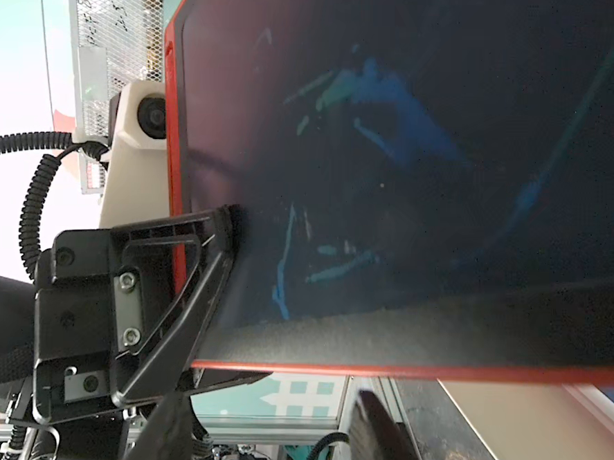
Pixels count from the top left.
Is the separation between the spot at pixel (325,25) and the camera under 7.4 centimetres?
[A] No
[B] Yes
A
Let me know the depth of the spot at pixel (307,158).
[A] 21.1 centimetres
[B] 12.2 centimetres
B
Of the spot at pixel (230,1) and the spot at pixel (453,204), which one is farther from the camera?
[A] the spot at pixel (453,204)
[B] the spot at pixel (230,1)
B
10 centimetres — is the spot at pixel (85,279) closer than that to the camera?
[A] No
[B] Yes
A
